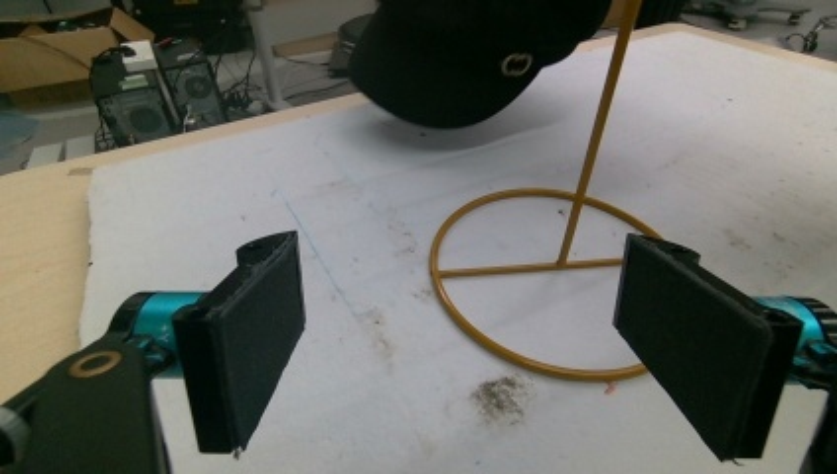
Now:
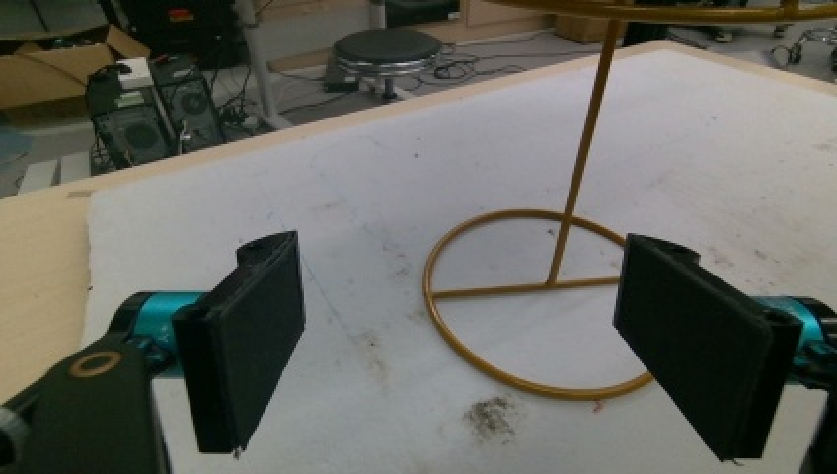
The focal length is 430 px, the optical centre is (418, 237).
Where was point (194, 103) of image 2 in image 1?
[198, 87]
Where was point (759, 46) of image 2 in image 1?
[774, 33]
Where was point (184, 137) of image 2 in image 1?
[188, 121]
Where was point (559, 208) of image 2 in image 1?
[571, 188]
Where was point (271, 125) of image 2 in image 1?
[275, 109]
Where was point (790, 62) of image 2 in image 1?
[806, 49]
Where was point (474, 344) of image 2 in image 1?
[482, 324]
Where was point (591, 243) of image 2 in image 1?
[603, 224]
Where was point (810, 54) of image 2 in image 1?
[826, 42]
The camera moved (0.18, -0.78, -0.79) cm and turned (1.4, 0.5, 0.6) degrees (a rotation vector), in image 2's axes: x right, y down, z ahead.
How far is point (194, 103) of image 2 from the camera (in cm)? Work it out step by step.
Same point in image 1: (198, 87)
Lens distortion: small
With the camera's turn undone = (198, 87) rotated by (-1.4, -0.5, -0.6) degrees = (194, 100)
Disparity in y = 100 - 103 = -3 px, too small to triangulate
Depth by eye ≈ 148.6 cm
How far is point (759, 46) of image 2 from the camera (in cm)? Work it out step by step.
Same point in image 1: (774, 33)
Lens distortion: small
With the camera's turn undone = (774, 33) rotated by (-1.4, -0.5, -0.6) degrees = (762, 43)
Disparity in x = 762 - 759 = 3 px, too small to triangulate
Depth by eye ≈ 270.8 cm
